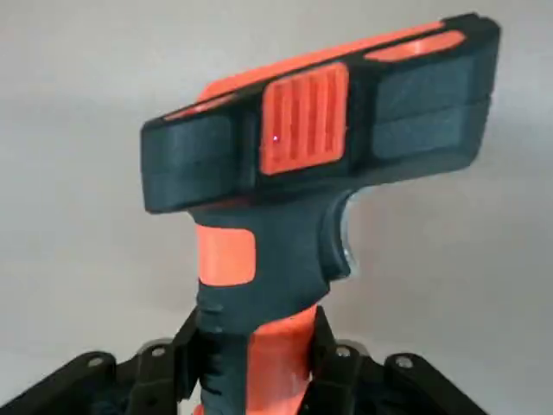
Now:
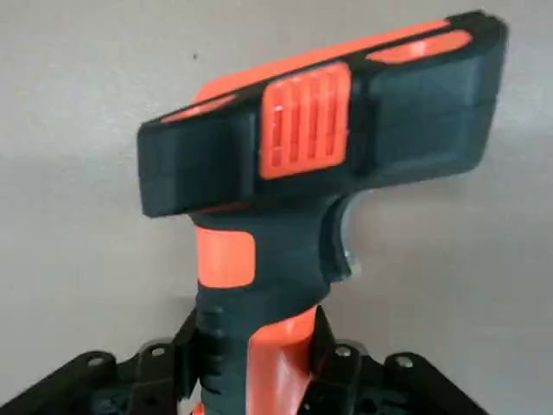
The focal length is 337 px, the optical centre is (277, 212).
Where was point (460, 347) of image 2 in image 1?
[378, 305]
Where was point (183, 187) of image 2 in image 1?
moved
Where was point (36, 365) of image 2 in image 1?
[133, 277]
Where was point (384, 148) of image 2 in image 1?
moved
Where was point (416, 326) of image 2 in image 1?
[352, 289]
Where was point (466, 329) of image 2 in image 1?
[382, 295]
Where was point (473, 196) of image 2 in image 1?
[394, 218]
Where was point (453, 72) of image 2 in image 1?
moved
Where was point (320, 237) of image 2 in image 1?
moved
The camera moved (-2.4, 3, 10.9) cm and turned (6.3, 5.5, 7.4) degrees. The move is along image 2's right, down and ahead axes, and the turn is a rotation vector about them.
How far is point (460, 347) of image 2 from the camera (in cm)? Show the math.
Same point in image 1: (378, 305)
Lens distortion: small
With the camera's turn undone = (378, 305) rotated by (-6.3, -5.5, -7.4) degrees = (360, 331)
Disparity in x = 360 - 460 = -100 px
Pixels from centre = 360 - 277 = 83 px
Depth = (focal length × move right - pixels from centre × move ahead) / disparity = (337 × (-2.4) - 83 × 10.9) / (-100) = (-808.8 - 904.7) / (-100) = -1713.5 / (-100) = 17.1 cm
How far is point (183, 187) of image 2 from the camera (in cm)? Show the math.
Same point in image 1: it moved, so can't triangulate
Estimated depth ≈ 8.9 cm
